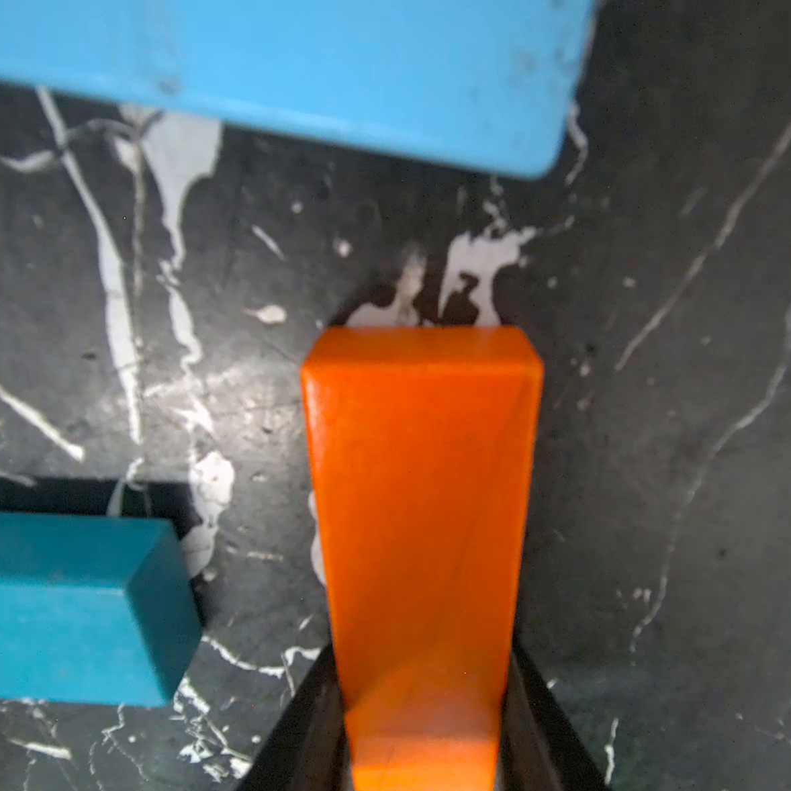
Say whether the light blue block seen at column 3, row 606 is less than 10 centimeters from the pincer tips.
Yep
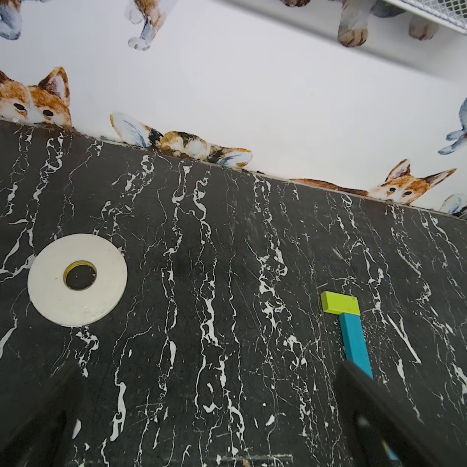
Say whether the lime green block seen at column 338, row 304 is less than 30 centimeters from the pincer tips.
Nope
